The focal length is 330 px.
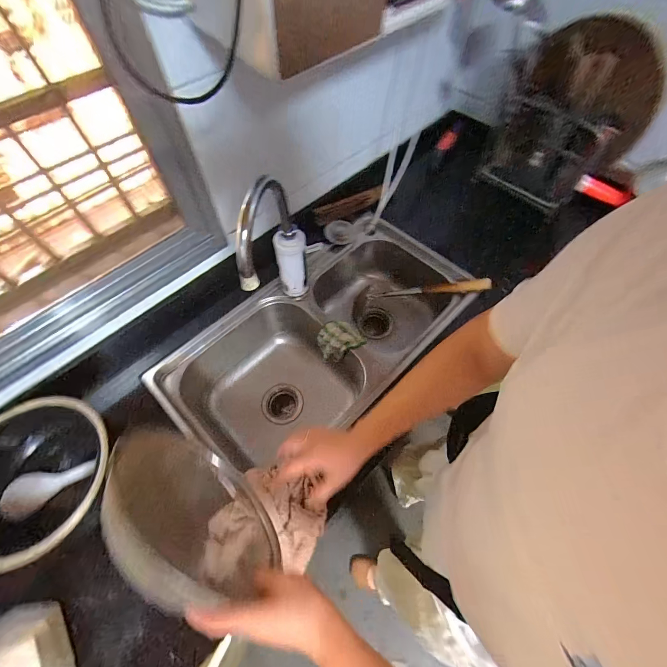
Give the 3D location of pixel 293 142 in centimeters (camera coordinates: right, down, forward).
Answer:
(-10.7, -51.6, 89.1)

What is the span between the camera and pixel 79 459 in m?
0.61

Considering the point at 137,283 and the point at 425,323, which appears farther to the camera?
the point at 425,323

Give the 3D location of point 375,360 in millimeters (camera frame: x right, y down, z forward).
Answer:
(97, 62, 755)

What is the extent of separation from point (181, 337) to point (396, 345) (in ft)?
1.89

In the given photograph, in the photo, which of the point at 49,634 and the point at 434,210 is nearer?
the point at 49,634

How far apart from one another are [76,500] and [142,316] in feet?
1.21

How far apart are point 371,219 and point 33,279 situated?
824 millimetres

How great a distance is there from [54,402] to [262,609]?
485 mm

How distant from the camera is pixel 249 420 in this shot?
851 mm

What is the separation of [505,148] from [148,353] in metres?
1.04

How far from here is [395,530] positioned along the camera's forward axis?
4.016 ft

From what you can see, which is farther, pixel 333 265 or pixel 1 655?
pixel 333 265

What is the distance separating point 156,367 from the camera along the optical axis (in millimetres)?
724

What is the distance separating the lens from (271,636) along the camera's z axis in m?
0.32

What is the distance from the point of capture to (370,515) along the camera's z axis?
124.7 centimetres

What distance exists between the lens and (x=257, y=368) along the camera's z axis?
2.956 ft

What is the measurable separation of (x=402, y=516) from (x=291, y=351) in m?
0.81

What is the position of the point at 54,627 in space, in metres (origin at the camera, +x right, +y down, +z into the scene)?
(-0.412, 0.434, 0.486)

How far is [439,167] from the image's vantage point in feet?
3.27

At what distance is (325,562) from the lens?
1167 mm

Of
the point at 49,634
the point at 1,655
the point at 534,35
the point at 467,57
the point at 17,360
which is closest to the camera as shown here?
the point at 1,655

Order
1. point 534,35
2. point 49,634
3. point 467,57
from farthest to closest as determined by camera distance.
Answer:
point 467,57 > point 534,35 > point 49,634
